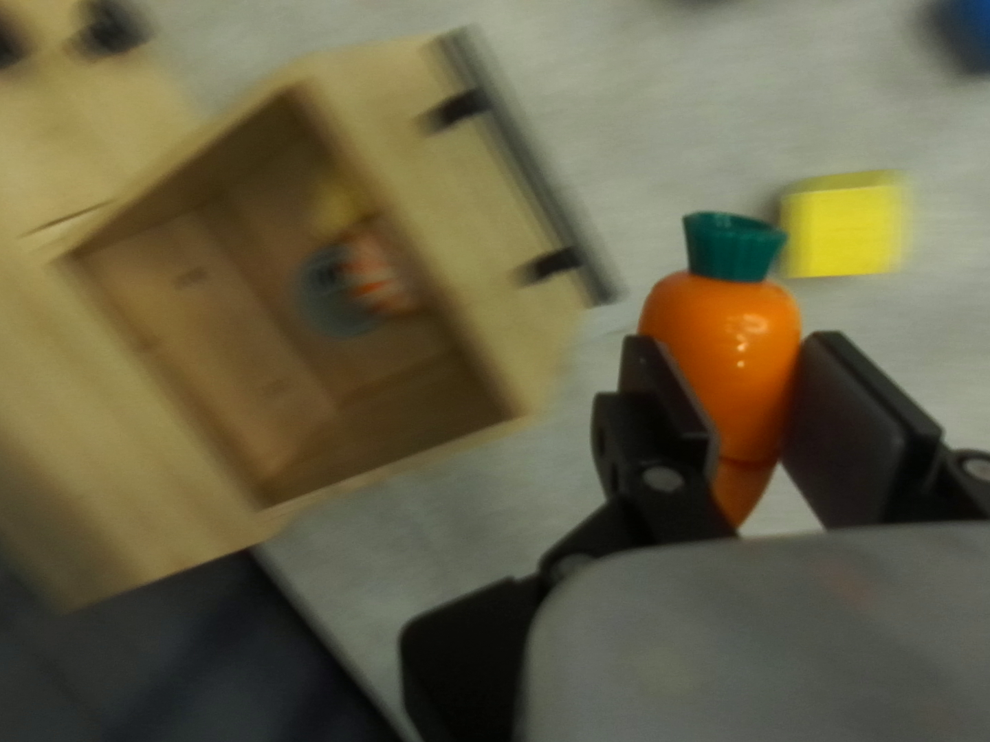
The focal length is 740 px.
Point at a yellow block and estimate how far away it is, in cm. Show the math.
Location: (844, 209)
Edges: (840, 175), (844, 275)
Size in pixels = √((844 - 840)² + (275 - 175)²) = 100 px
Actual size ≈ 4.4 cm
Depth = focal length · actual size / size in pixels = 740 · 4.4 / 100 = 32.6 cm
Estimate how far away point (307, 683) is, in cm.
73.7
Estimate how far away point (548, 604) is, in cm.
8.0
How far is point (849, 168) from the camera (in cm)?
34.0
